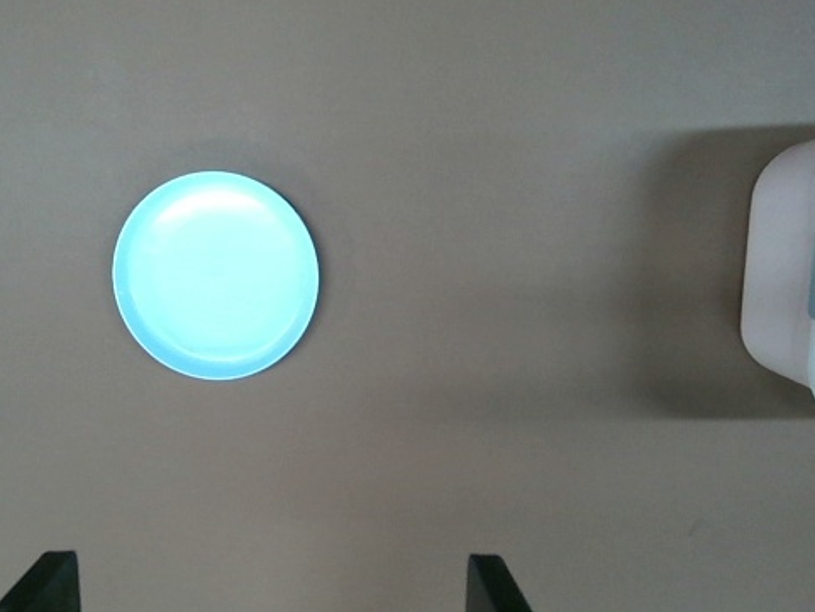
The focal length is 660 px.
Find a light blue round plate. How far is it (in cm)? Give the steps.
Location: (217, 273)
Edges: (216, 172), (216, 380)
Span in the image = 380 - 172 = 208 px
Real span ~ 18.5 cm
Depth = focal length * real span / span in the image = 660 * 18.5 / 208 = 58.7 cm
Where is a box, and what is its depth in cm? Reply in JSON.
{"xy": [800, 277], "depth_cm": 47.3}
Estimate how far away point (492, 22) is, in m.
0.547
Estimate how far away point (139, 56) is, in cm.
56.7
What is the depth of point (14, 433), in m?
0.639
